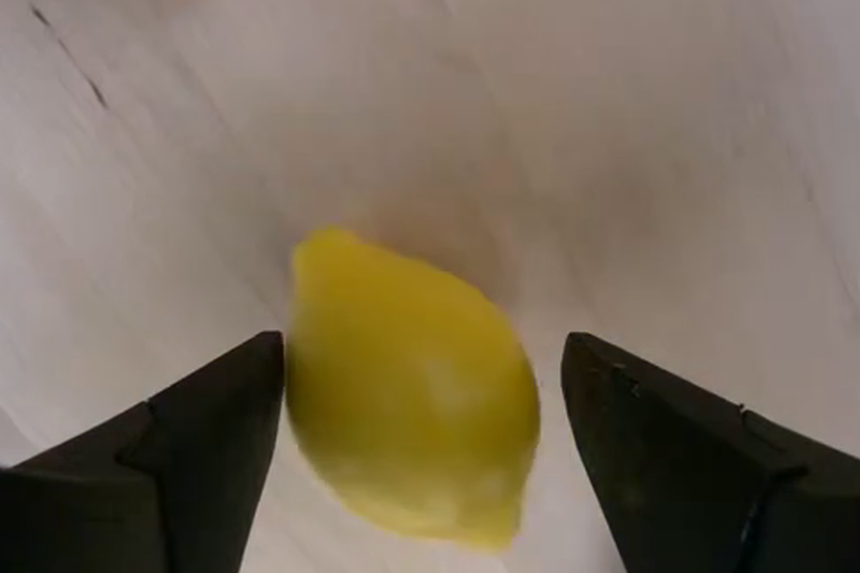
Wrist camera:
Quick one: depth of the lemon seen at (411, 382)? 88 mm, roughly.
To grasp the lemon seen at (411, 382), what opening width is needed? Around 42 mm, I'd say.
